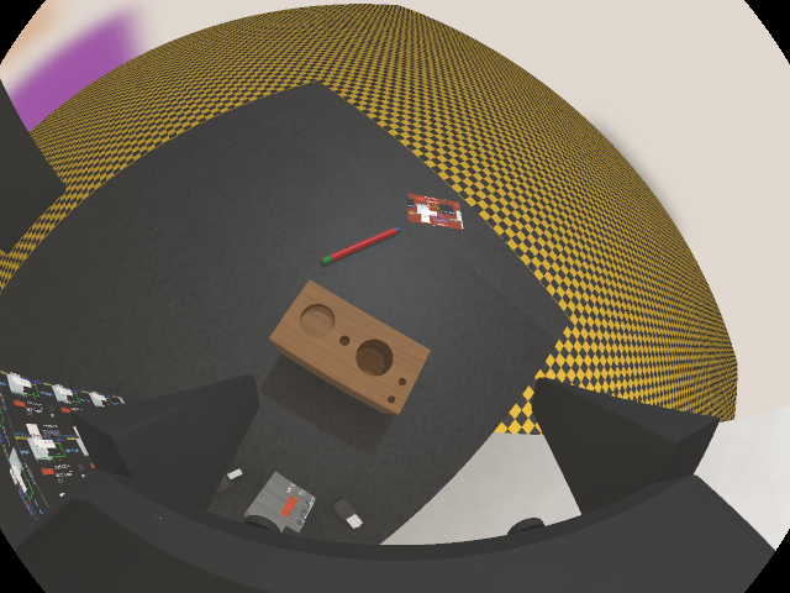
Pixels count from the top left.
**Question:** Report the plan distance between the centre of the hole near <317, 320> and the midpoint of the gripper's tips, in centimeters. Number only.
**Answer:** 7.7

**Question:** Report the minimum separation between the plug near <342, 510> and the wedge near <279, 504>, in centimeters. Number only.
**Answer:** 1.7

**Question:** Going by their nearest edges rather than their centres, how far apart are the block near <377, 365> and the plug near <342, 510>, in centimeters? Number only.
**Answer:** 10.3

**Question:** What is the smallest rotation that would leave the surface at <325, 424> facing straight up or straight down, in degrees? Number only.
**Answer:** 0

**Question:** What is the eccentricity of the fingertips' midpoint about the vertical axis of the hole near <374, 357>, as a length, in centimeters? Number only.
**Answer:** 4.2

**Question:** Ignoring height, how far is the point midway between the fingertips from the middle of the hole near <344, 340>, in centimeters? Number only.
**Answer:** 5.4

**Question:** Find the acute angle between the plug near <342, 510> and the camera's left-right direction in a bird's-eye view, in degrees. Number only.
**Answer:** 55

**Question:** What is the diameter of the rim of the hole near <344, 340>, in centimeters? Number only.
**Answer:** 0.9

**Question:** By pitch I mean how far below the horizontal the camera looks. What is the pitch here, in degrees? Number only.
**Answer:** 65

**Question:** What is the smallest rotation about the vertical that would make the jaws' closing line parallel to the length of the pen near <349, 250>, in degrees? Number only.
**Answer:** 34

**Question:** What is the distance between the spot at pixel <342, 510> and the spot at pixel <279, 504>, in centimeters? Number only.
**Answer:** 6.5

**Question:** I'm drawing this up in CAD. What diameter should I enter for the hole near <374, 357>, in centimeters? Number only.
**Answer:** 3.3

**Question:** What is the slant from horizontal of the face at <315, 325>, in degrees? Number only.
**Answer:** 0

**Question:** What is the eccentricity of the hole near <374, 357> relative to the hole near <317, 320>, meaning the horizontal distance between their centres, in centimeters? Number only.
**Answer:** 5.9

